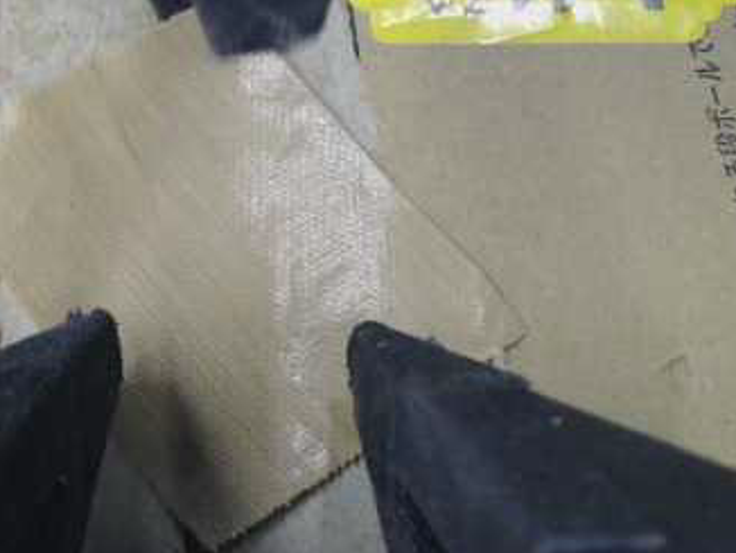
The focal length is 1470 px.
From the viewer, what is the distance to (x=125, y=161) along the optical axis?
0.610 feet

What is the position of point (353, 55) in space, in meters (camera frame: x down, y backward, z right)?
(-0.030, -0.198, -0.002)

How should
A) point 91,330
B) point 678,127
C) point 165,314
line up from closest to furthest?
point 91,330
point 165,314
point 678,127

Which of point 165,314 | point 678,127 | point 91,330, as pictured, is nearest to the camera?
point 91,330

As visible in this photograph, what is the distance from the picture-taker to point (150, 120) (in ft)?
0.62

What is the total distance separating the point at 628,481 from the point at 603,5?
0.407ft

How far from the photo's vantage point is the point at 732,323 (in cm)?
18.5

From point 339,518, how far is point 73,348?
4.0cm

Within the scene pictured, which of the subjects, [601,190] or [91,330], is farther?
[601,190]

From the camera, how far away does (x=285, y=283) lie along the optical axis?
0.587 feet

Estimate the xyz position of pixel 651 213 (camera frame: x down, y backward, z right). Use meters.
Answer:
(-0.008, -0.192, 0.036)

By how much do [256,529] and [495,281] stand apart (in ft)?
0.14

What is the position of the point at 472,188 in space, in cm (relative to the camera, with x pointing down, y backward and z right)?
(-1.1, -19.0, 1.3)

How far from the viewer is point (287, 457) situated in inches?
6.58

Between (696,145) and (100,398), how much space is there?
0.290 feet

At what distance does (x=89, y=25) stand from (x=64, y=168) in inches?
0.93

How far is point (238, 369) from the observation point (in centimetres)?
17.2

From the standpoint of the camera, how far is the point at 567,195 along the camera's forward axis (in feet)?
0.63

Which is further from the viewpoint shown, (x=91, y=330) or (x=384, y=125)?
(x=384, y=125)

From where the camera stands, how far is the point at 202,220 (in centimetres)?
18.2

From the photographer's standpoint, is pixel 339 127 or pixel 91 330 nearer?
pixel 91 330

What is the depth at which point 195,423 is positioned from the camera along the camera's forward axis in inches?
6.61
